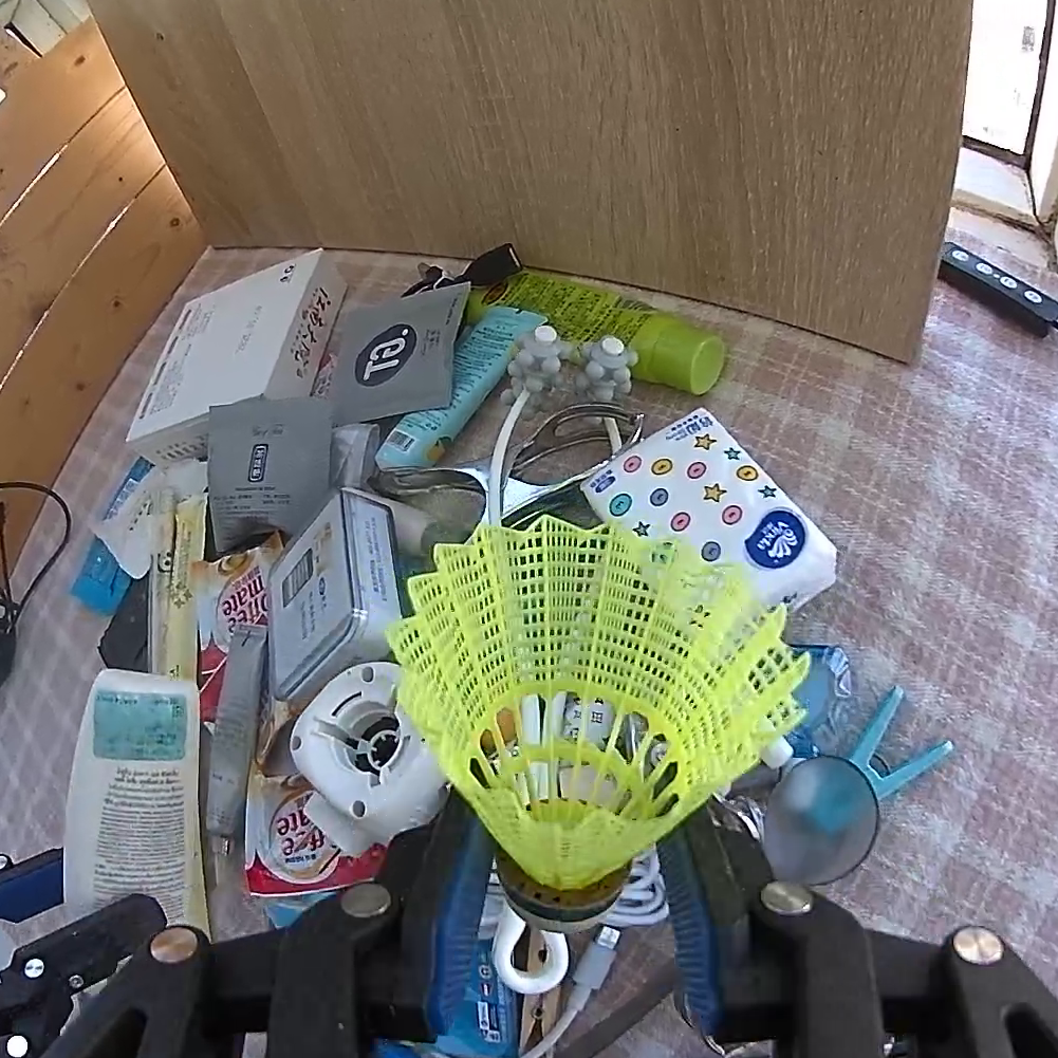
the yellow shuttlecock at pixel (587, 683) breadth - 5.7 cm
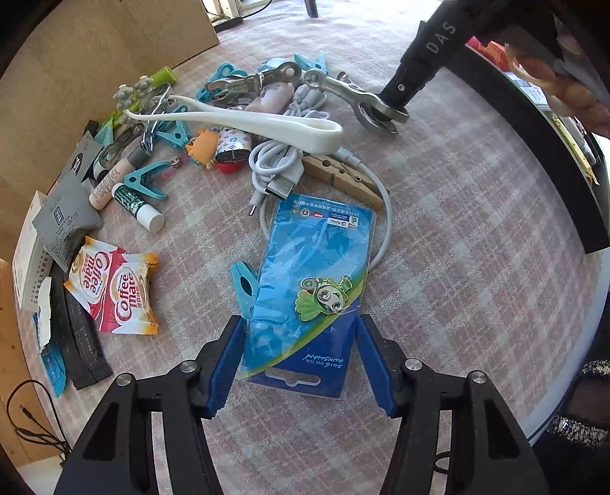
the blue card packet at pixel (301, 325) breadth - 5.4 cm
